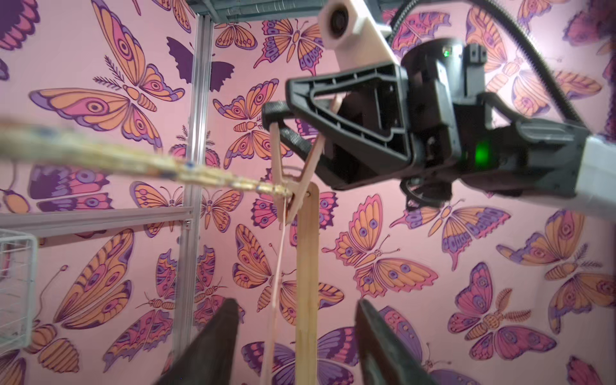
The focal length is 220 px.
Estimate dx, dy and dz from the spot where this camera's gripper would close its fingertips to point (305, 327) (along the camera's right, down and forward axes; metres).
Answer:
(0.009, 0.109, 0.170)

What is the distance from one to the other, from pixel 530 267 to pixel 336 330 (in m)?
0.46

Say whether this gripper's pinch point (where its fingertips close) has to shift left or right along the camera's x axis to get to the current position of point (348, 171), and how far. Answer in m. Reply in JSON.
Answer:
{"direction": "right", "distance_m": 0.040}

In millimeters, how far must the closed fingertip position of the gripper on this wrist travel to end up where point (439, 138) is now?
126

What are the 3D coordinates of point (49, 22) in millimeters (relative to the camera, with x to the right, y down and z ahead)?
(-369, -231, 320)

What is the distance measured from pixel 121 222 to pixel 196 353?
44.5 cm

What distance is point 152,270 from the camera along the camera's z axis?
51.7 cm

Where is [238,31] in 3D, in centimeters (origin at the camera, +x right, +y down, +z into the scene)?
(-17.4, -43.2, 63.5)

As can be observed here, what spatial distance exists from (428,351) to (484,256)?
0.24 meters

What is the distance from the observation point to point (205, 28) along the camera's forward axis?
0.64 metres

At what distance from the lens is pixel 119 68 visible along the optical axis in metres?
0.42

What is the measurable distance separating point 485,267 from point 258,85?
0.71 metres

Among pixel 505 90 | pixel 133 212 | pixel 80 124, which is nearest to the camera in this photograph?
pixel 80 124

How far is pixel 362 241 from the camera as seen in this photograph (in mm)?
543

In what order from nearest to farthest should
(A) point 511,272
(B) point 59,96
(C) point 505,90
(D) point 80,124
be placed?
(B) point 59,96 → (D) point 80,124 → (A) point 511,272 → (C) point 505,90

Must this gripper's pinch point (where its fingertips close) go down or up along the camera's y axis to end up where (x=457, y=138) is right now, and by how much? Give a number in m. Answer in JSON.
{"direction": "up", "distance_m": 0.080}

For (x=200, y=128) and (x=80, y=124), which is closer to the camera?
(x=80, y=124)

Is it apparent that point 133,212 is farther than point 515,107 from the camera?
No

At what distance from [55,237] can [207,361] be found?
0.44 m

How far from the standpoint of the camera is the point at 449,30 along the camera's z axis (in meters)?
0.55

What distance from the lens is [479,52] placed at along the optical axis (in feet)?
0.49

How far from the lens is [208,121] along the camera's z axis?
0.64 meters

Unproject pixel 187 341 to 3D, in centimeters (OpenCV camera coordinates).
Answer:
(-31.1, 40.5, 61.1)

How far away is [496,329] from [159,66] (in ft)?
3.15

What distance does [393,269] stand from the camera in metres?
0.53

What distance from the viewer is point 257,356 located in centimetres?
58.2

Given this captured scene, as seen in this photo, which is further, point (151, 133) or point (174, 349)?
point (174, 349)
